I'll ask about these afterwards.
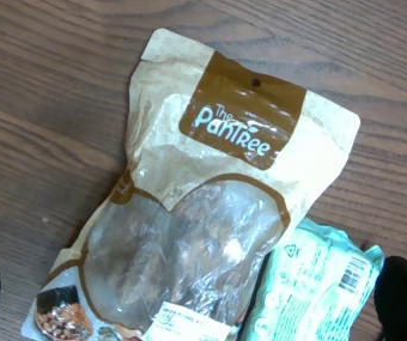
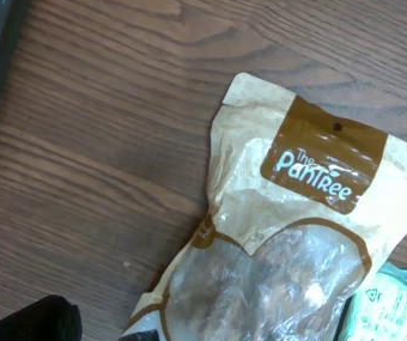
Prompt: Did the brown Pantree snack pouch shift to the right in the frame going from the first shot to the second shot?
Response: Yes.

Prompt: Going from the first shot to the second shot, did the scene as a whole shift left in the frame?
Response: No.

